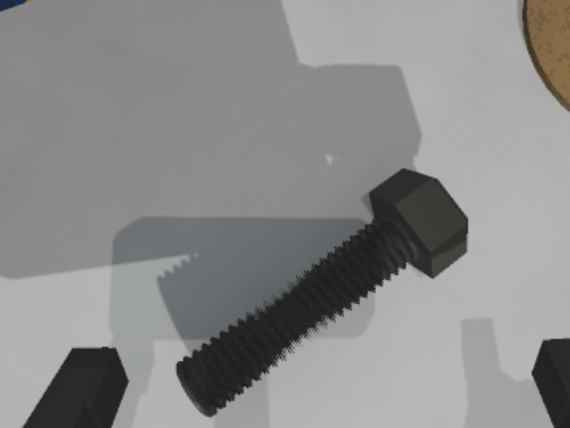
Ranking the bolt @ (338, 280) and the surface at (279, 223) by distance from the camera, which comes out farther? Tell me briefly.
The surface at (279, 223) is farther.
Tell me how far into the scene the surface at (327, 395) sits, measured from the camera. A rough figure will do. Tell me briefly.
I'd estimate 17 cm.
What's the depth of the surface at (554, 239) in this frame? A rough figure will do. Tell me briefly.
Its depth is about 18 cm.
What is the distance between the surface at (279, 223) and the surface at (499, 422), measured point to point? A rough figure will do. Tell me briefly.
Around 10 cm.
What's the depth of the surface at (177, 344) in this frame? A rough figure will do. Tell me briefly.
17 cm from the camera.
Say the depth of the surface at (499, 422). A rough figure will do. Tell me briefly.
Roughly 17 cm from the viewpoint.
what is distance of the surface at (2, 285) to the camera
A rough figure will do. Tell me briefly.
Roughly 17 cm from the viewpoint.
